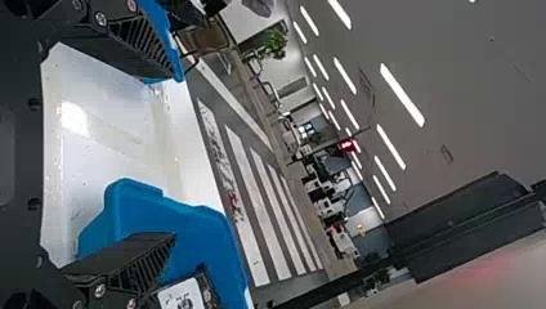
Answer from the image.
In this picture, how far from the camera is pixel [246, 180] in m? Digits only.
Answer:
3.79
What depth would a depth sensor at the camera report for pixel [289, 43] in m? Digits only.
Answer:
7.62
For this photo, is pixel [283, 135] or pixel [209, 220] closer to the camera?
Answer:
pixel [209, 220]
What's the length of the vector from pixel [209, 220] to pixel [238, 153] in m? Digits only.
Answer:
3.65
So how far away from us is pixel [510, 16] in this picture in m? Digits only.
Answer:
2.09
